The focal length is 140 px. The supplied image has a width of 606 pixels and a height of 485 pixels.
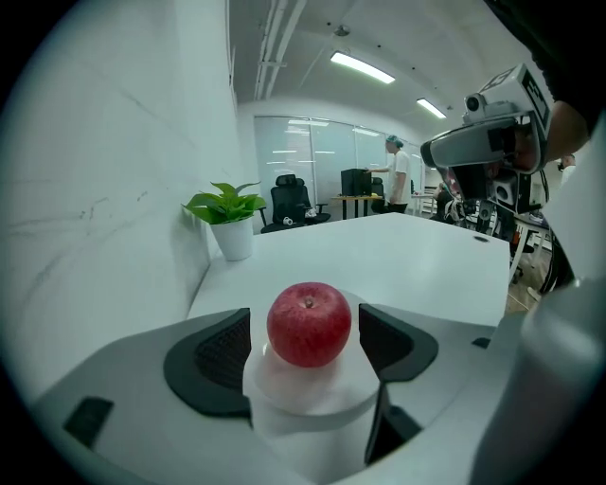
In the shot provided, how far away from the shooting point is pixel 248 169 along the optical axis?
7.718 ft

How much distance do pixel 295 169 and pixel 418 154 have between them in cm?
445.7

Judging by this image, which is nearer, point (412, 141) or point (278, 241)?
point (278, 241)

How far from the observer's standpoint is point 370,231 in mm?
485

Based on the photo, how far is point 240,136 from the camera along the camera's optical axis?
83.29 inches

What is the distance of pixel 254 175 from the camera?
2.429 metres

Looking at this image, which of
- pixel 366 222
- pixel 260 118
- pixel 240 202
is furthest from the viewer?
pixel 260 118

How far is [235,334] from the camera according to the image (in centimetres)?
6.3

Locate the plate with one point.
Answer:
(312, 391)

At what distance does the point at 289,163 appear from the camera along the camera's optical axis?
8.601ft

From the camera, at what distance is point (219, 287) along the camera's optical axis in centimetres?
24.0

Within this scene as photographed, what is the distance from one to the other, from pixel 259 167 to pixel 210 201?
266.5cm

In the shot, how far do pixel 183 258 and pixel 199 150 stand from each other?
0.347 meters

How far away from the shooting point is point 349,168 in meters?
3.071

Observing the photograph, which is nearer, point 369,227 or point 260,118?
point 369,227

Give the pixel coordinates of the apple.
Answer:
(310, 323)

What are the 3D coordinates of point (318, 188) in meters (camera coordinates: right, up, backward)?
(0.286, 1.150, -2.978)

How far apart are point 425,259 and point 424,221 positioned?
1.514 feet

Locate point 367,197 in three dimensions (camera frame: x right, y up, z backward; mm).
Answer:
(1111, 775, -2364)
